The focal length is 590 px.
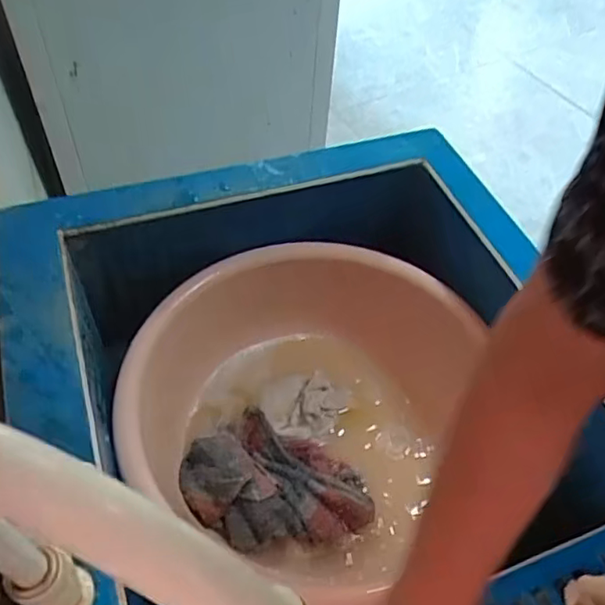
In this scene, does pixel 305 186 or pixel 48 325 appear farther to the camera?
pixel 305 186

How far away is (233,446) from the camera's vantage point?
2.107 feet

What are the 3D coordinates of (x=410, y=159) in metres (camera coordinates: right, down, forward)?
(0.124, -0.163, 0.675)

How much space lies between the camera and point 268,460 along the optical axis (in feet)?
2.104

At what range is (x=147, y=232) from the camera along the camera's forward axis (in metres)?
0.610

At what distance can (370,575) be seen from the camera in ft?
1.853

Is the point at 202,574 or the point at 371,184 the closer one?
the point at 202,574

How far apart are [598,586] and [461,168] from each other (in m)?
0.453

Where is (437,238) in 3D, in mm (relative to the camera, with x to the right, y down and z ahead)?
(161, -76, 704)

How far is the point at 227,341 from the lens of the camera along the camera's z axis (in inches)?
27.65

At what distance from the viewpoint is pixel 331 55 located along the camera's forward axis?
132.6 centimetres

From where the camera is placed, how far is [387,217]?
2.254 feet

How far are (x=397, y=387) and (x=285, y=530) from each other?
21.5 centimetres

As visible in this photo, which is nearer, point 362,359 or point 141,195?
point 141,195

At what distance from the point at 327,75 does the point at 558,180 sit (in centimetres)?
105.1

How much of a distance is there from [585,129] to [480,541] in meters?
2.198

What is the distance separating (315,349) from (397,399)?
0.394ft

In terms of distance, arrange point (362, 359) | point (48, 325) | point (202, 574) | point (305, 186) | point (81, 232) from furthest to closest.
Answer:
point (362, 359) → point (305, 186) → point (81, 232) → point (48, 325) → point (202, 574)

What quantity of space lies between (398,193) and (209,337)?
0.903ft

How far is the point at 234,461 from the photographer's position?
0.621m

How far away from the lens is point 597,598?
1.353 feet

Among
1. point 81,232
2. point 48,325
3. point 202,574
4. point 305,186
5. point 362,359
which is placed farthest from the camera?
point 362,359

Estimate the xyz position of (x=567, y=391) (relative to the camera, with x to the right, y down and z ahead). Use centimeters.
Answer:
(15.8, 5.3, 35.3)
